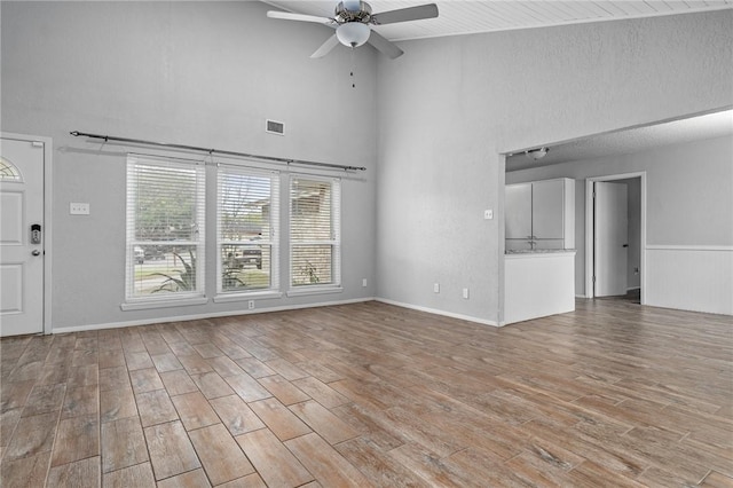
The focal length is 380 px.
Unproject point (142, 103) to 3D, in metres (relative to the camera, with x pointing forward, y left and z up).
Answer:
(4.67, 2.73, 1.71)

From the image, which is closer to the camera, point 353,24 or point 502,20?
point 353,24

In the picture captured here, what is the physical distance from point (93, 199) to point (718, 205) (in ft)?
28.3

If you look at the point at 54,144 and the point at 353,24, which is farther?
the point at 54,144

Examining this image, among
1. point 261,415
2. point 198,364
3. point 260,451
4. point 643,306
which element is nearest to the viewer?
point 260,451

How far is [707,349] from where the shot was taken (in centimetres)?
373

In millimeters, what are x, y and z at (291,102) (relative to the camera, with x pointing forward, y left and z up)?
(5789, 1133, 2136)

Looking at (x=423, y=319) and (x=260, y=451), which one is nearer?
(x=260, y=451)

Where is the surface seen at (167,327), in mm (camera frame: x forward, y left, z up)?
(4566, 2367, -989)

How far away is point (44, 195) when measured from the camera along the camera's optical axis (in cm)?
415

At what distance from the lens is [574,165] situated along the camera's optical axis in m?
7.52

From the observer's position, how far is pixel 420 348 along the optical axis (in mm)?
3725

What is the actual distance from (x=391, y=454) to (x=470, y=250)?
3587mm

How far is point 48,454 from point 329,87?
564 cm

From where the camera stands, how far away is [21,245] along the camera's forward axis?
4.07 metres

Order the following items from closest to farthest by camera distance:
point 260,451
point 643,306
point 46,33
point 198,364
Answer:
1. point 260,451
2. point 198,364
3. point 46,33
4. point 643,306

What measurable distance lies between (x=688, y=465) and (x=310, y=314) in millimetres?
4304

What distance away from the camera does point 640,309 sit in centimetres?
602

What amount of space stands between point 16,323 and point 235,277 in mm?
2318

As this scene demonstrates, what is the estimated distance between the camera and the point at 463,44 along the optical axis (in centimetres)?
518

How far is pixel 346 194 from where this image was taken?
636 cm

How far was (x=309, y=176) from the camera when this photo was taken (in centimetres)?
602

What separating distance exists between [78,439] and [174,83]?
14.1 ft
